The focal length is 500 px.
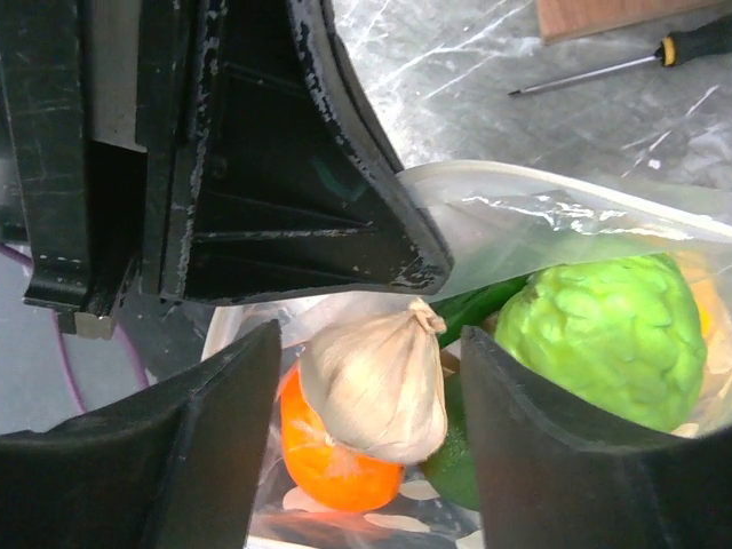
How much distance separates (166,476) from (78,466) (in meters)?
0.02

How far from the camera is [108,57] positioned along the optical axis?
75mm

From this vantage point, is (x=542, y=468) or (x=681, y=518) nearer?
(x=681, y=518)

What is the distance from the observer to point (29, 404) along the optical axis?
0.47 m

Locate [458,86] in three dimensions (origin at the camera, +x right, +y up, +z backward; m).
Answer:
(0.068, 0.138, -0.359)

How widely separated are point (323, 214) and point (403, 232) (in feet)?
0.08

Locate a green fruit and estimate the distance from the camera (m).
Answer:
[603, 326], 0.147 m

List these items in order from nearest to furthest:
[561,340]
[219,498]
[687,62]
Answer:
[219,498]
[561,340]
[687,62]

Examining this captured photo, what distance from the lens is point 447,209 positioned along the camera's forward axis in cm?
14.0

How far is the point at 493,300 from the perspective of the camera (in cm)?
18.5

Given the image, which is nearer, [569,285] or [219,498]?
[219,498]

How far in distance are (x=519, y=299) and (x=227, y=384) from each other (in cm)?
10.5

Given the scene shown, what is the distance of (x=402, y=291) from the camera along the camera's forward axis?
0.511 ft

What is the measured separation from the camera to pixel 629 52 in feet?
1.06

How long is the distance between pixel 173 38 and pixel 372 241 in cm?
7.4

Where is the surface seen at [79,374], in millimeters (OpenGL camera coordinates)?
(-254, -89, -449)

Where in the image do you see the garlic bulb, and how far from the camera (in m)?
(374, 383), 0.154 m

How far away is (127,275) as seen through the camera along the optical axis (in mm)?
113

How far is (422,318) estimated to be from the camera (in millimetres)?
161
